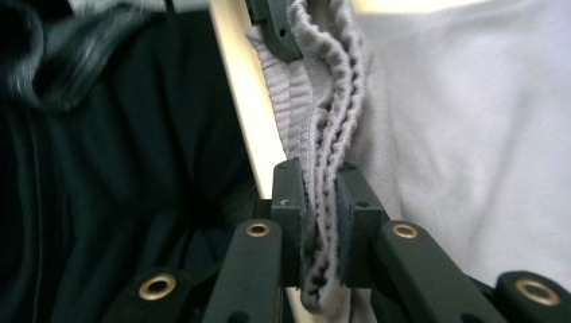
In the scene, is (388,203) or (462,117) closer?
(388,203)

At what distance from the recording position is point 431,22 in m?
0.184

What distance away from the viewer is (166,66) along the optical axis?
0.278 meters

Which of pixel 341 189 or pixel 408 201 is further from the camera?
pixel 408 201

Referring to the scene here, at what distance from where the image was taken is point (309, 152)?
8.9 centimetres

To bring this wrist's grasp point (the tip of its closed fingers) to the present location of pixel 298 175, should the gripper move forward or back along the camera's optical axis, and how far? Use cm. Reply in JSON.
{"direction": "back", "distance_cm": 2.7}

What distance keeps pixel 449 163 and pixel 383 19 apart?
0.109m

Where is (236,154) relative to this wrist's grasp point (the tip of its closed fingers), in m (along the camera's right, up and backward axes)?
(-0.059, 0.014, -0.192)

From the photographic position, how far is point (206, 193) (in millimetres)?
298

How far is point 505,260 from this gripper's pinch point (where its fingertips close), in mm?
83

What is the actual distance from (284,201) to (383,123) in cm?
4.9

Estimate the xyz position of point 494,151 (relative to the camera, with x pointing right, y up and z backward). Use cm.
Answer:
(10.4, 0.5, -14.4)

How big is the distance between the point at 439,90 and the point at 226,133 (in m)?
0.200

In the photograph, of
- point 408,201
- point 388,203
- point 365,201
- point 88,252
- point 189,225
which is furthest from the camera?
point 189,225

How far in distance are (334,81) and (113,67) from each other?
245 millimetres

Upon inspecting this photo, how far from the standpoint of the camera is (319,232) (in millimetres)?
82

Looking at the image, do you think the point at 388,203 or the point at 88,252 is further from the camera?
the point at 88,252

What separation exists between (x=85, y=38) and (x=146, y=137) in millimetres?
104

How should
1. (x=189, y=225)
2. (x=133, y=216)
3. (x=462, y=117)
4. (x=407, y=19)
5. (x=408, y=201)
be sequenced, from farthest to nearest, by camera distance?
(x=189, y=225)
(x=133, y=216)
(x=407, y=19)
(x=462, y=117)
(x=408, y=201)

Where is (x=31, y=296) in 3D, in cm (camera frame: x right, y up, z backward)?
(-16.7, -8.9, -19.2)

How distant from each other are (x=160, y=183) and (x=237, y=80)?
0.463 ft

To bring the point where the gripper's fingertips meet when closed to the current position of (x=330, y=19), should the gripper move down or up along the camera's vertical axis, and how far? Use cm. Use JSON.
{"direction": "up", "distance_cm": 5.4}

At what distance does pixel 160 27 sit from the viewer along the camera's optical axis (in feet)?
0.932

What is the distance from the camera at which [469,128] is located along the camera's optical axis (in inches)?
6.01

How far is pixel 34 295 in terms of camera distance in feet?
0.631

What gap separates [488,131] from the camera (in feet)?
0.497

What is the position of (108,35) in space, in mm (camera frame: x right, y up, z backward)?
(-160, 114, -263)
